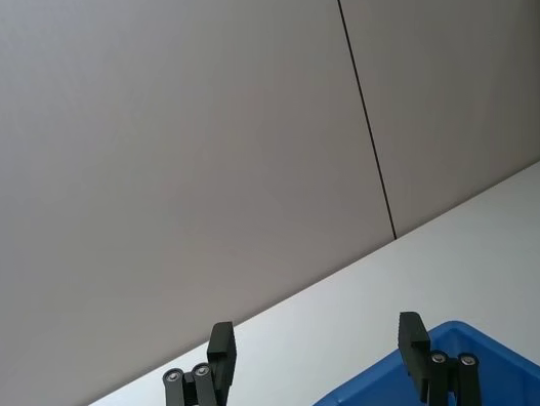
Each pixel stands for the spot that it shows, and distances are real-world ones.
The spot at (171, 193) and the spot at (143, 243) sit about 7 centimeters from each other.
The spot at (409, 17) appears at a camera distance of 59 centimeters.
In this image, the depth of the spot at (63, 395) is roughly 49 centimeters.
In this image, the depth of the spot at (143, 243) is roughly 50 centimeters.
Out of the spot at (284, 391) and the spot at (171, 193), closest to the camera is the spot at (284, 391).
